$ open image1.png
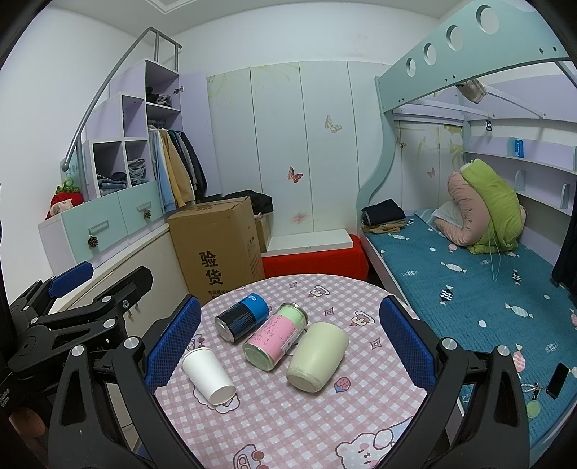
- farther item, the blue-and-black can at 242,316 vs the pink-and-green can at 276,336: blue-and-black can
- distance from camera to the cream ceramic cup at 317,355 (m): 0.299
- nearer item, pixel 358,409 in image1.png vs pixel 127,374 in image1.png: pixel 127,374 in image1.png
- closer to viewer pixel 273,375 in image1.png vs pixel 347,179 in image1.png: pixel 273,375 in image1.png
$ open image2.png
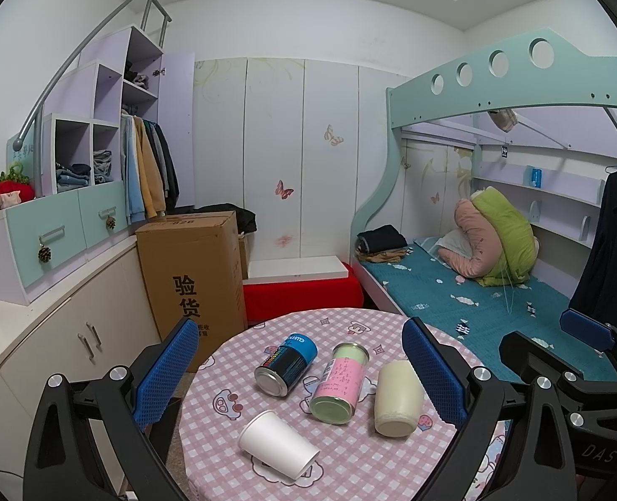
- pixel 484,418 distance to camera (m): 0.047
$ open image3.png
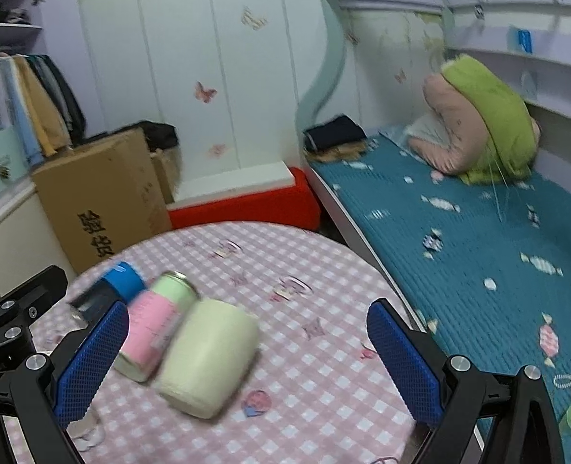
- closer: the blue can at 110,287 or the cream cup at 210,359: cream cup
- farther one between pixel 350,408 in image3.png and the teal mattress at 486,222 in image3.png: teal mattress at 486,222 in image3.png
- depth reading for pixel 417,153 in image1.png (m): 1.574
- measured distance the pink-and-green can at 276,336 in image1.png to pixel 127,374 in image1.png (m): 0.338
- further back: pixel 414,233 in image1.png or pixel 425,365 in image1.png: pixel 414,233 in image1.png
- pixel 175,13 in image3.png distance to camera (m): 1.212
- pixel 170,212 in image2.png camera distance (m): 1.463
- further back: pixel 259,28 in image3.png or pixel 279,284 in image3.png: pixel 259,28 in image3.png
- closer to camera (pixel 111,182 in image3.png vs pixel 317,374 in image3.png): pixel 317,374 in image3.png
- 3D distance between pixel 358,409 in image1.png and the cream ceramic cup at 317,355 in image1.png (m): 0.114
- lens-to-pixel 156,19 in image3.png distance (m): 1.205
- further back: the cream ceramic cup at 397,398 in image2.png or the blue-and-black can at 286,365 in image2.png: blue-and-black can
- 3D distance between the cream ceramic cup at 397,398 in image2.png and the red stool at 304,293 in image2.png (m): 1.257
